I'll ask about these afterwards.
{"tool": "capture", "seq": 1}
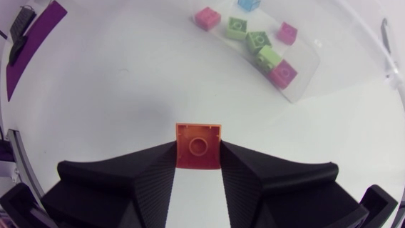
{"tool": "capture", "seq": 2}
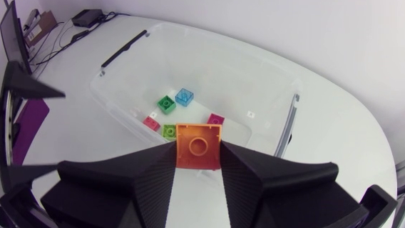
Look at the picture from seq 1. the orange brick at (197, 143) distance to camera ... 4 inches
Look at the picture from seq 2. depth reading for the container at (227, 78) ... 11 inches
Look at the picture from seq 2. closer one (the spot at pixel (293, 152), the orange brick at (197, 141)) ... the orange brick at (197, 141)
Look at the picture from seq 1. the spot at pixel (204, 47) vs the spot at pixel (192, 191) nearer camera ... the spot at pixel (192, 191)
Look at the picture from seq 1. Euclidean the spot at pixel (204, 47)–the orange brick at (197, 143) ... 7 inches
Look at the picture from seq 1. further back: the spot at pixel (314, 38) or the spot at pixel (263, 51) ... the spot at pixel (314, 38)
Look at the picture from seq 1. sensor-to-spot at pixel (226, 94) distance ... 9 inches
